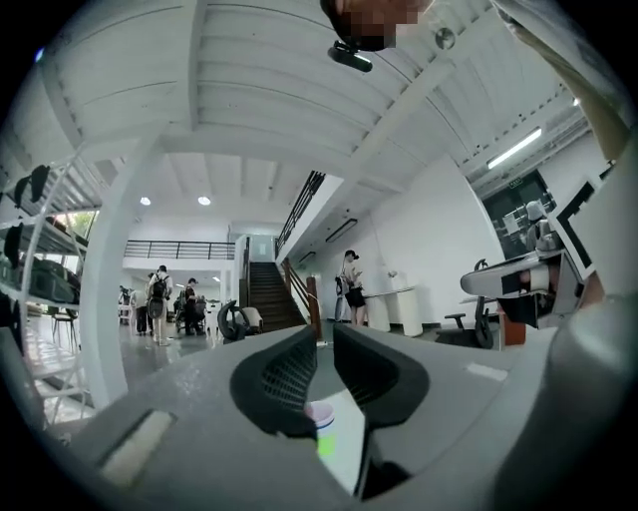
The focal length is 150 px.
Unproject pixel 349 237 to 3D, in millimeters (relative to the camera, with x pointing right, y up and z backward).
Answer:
(759, 411, -4033)

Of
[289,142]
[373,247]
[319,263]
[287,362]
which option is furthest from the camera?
[319,263]

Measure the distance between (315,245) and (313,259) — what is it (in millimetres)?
844

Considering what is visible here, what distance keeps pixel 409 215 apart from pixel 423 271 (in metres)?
1.054

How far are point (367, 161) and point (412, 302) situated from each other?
2212 mm

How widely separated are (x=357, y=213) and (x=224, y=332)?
11.305ft

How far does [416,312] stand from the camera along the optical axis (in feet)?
6.688

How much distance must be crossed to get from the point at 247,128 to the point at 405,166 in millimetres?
2379

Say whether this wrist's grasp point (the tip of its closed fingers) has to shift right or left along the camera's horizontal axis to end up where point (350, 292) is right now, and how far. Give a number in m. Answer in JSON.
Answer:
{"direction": "right", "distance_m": 0.474}

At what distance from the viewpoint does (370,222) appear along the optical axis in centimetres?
338.1

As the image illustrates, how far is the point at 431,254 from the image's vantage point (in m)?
2.122

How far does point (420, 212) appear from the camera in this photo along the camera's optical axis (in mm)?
2293

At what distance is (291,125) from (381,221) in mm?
2483

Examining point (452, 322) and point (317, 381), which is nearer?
point (317, 381)

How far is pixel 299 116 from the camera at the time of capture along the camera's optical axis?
1.302 meters

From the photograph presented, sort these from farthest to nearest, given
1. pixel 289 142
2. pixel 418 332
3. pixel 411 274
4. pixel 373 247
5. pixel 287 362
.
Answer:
1. pixel 373 247
2. pixel 411 274
3. pixel 418 332
4. pixel 289 142
5. pixel 287 362

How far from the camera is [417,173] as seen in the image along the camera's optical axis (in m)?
2.274

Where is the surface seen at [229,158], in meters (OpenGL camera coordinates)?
(-1.885, 1.932, -2.506)

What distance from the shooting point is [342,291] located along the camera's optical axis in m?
2.487

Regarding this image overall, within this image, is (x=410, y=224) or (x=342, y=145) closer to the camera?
(x=342, y=145)

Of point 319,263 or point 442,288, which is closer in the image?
point 442,288

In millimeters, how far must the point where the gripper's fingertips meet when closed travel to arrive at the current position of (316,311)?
3147

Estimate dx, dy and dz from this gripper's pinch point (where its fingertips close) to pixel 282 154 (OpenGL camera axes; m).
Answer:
(-0.453, 1.173, -1.401)

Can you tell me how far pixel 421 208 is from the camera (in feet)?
7.452

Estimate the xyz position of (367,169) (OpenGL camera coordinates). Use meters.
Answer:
(0.690, 1.252, -2.047)

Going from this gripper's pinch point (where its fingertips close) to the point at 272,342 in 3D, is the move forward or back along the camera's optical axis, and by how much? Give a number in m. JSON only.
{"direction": "back", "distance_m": 0.037}

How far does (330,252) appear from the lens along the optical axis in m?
4.798
